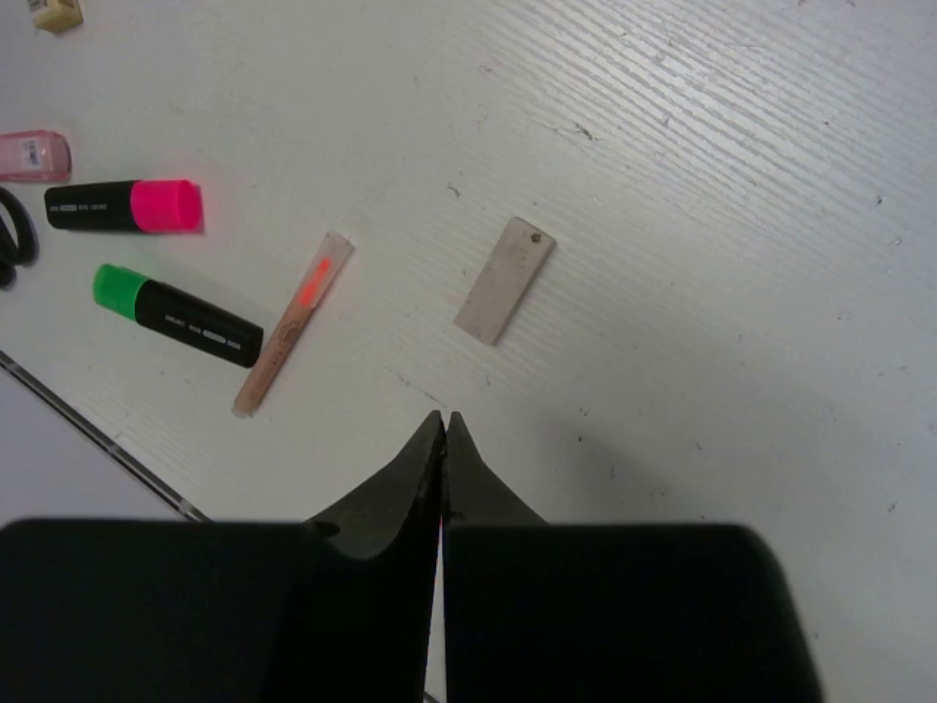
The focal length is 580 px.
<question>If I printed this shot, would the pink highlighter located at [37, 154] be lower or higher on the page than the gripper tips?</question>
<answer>higher</answer>
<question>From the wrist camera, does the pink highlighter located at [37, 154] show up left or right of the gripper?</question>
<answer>left</answer>
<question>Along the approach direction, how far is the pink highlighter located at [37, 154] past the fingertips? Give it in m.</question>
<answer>0.209 metres</answer>
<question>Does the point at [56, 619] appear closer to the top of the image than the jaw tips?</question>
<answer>no</answer>
